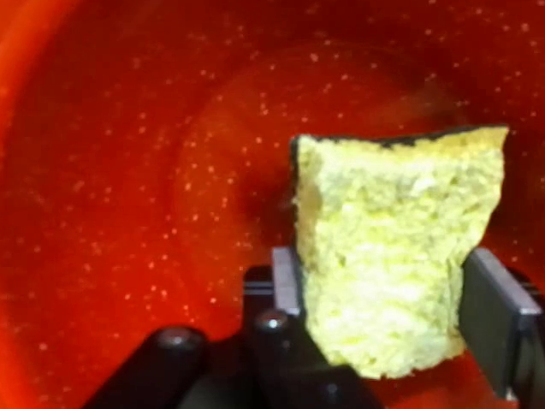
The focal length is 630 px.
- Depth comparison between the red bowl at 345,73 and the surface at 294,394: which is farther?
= red bowl at 345,73
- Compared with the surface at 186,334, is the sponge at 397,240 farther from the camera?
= Yes.
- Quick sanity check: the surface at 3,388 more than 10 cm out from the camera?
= Yes.
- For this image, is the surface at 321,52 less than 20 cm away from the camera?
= Yes.
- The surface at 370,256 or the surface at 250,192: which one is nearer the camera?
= surface at 370,256
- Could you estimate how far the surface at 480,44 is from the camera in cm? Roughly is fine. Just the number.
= 16
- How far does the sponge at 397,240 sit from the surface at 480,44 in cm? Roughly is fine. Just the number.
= 5
